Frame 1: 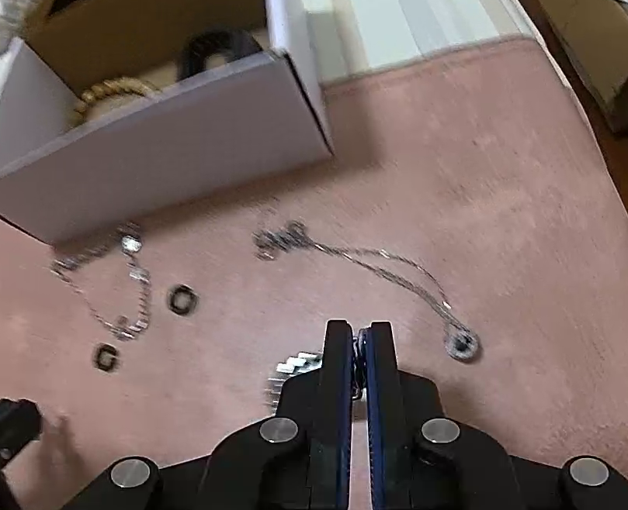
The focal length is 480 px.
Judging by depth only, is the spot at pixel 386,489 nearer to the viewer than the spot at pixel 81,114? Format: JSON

{"estimate": true}

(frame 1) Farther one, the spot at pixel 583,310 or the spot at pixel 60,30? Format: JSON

{"estimate": "spot at pixel 60,30"}

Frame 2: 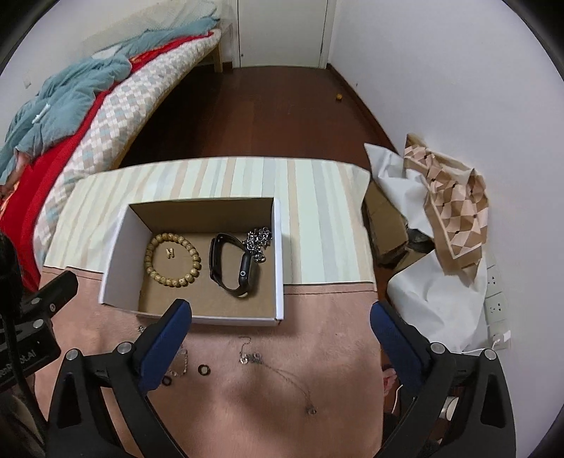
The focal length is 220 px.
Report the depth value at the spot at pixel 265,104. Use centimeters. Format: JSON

{"estimate_cm": 124.4}

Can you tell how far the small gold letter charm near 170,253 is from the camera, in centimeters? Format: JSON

{"estimate_cm": 25.5}

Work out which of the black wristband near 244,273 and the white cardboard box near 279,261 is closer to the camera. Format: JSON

{"estimate": "white cardboard box"}

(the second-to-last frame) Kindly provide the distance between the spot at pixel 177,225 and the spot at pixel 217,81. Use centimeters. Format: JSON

{"estimate_cm": 9.0}

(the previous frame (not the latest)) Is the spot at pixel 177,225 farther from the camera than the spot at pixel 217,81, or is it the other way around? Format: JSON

{"estimate": "spot at pixel 177,225"}

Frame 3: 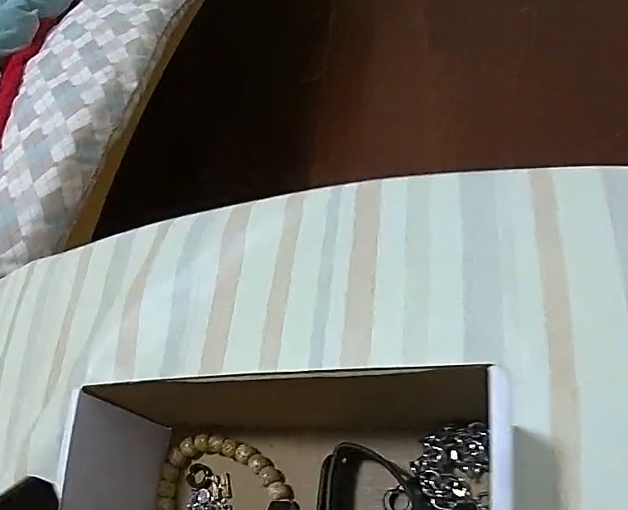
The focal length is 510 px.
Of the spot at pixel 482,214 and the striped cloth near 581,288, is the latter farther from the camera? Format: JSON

{"estimate": false}

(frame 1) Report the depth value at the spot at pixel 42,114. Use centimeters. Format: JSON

{"estimate_cm": 26.3}

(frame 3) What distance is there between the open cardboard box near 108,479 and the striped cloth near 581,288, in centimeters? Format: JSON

{"estimate_cm": 23.9}

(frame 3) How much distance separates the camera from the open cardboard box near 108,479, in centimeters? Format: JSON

{"estimate_cm": 20.7}

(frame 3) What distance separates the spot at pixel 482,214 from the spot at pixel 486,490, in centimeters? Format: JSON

{"estimate_cm": 14.1}

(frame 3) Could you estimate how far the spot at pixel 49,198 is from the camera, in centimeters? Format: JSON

{"estimate_cm": 49.7}

